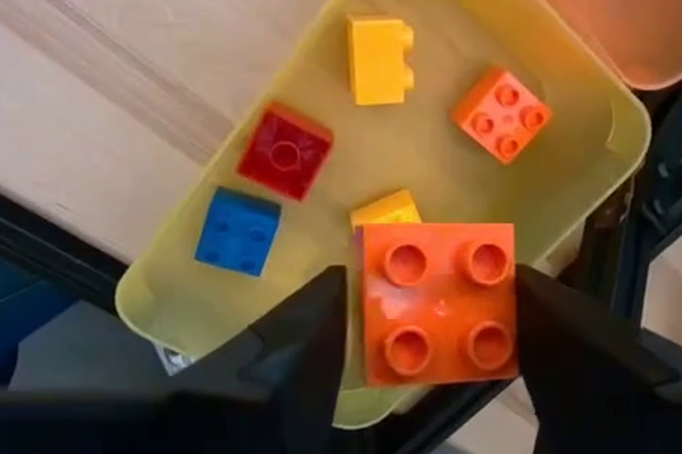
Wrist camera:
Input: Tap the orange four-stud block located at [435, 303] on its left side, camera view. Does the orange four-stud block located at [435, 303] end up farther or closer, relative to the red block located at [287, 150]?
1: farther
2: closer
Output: 1
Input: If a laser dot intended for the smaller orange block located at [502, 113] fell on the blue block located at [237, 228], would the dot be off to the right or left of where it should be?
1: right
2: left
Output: 2
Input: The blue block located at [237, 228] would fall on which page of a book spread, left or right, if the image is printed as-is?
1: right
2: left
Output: 2
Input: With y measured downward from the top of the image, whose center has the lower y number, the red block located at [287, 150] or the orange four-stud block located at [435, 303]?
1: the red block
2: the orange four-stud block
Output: 1
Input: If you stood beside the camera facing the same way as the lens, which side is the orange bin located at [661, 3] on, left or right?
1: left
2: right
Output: 2
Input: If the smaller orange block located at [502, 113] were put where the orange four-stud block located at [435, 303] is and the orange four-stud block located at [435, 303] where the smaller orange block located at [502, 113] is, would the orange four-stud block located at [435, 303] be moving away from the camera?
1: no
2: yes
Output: 2
